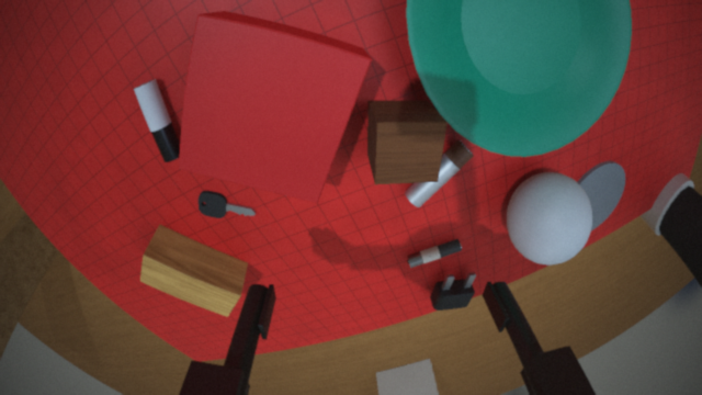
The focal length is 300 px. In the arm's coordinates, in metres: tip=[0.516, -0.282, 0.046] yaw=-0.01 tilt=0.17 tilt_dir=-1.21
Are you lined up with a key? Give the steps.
Key: pixel (219, 205)
Where the gripper would land: (366, 197)
Error right in the picture ≈ -0.102 m
Error up in the picture ≈ -0.001 m
Picture right, in the arm's axes = (cos(yaw), sin(yaw)) = (cos(-0.01), sin(-0.01)) = (1.000, -0.010)
Picture up, in the arm's axes = (-sin(yaw), cos(yaw)) = (0.010, 1.000)
Move = error right · picture right + error up · picture up = -0.102 · (1.000, -0.010) + (-0.001) · (0.010, 1.000) = (-0.102, 0.000) m
Target = tip + move = (0.516, -0.282) + (-0.102, 0.000) = (0.414, -0.282) m
Length of the move = √((-0.102)² + 0.000²) = 0.102 m
Lined up (within 0.02 m)? 0.102 ≥ 0.02, so no
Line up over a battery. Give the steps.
Battery: pixel (448, 169)
Where the gripper would land: (366, 197)
Error right in the picture ≈ 0.048 m
Error up in the picture ≈ 0.030 m
Picture right, in the arm's axes = (cos(yaw), sin(yaw)) = (cos(-0.01), sin(-0.01)) = (1.000, -0.010)
Picture up, in the arm's axes = (-sin(yaw), cos(yaw)) = (0.010, 1.000)
Move = error right · picture right + error up · picture up = 0.048 · (1.000, -0.010) + 0.030 · (0.010, 1.000) = (0.048, 0.030) m
Target = tip + move = (0.516, -0.282) + (0.048, 0.030) = (0.564, -0.252) m
Length of the move = √(0.048² + 0.030²) = 0.057 m
Lined up before moving (within 0.02 m)? 0.057 ≥ 0.02, so no
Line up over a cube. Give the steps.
Cube: pixel (405, 140)
Where the gripper would land: (366, 197)
Error right in the picture ≈ 0.011 m
Error up in the picture ≈ 0.059 m
Picture right, in the arm's axes = (cos(yaw), sin(yaw)) = (cos(-0.01), sin(-0.01)) = (1.000, -0.010)
Picture up, in the arm's axes = (-sin(yaw), cos(yaw)) = (0.010, 1.000)
Move = error right · picture right + error up · picture up = 0.011 · (1.000, -0.010) + 0.059 · (0.010, 1.000) = (0.012, 0.059) m
Target = tip + move = (0.516, -0.282) + (0.012, 0.059) = (0.528, -0.223) m
Length of the move = √(0.012² + 0.059²) = 0.060 m
Lined up before moving (within 0.02 m)? 0.060 ≥ 0.02, so no
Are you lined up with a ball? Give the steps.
Ball: pixel (550, 218)
Where the gripper would land: (366, 197)
Error right in the picture ≈ 0.109 m
Error up in the picture ≈ 0.019 m, after correcting for the viewing angle (in raw pixels, the point is below the landing spot)
Picture right, in the arm's axes = (cos(yaw), sin(yaw)) = (cos(-0.01), sin(-0.01)) = (1.000, -0.010)
Picture up, in the arm's axes = (-sin(yaw), cos(yaw)) = (0.010, 1.000)
Move = error right · picture right + error up · picture up = 0.109 · (1.000, -0.010) + 0.019 · (0.010, 1.000) = (0.109, 0.018) m
Target = tip + move = (0.516, -0.282) + (0.109, 0.018) = (0.625, -0.264) m
Length of the move = √(0.109² + 0.018²) = 0.110 m
Lined up (within 0.02 m)? 0.110 ≥ 0.02, so no
